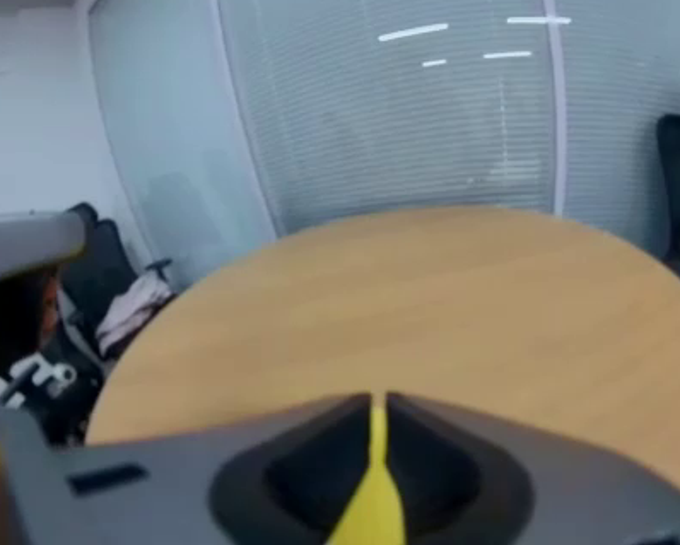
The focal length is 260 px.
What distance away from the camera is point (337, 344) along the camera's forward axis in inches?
12.99

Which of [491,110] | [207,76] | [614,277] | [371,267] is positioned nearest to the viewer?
[614,277]

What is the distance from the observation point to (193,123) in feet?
3.213

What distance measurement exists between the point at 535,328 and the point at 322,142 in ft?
2.784

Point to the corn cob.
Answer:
[366,539]

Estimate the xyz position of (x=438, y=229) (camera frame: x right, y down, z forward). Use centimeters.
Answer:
(24.4, -10.8, 60.8)

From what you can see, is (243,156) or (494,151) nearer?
(494,151)

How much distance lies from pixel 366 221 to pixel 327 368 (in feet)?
2.027

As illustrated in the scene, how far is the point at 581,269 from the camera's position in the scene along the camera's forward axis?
309 millimetres

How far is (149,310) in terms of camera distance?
1369mm

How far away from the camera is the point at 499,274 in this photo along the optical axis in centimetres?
36.7

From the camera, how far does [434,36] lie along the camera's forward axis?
1.812 feet

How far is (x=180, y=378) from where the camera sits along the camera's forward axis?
13.25 inches

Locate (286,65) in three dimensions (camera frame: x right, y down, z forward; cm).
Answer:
(-20.3, -70.2, 74.4)

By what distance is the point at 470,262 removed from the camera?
16.80 inches

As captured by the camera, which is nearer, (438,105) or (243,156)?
(438,105)

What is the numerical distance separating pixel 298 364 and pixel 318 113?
81.4 centimetres

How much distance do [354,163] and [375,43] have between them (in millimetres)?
391
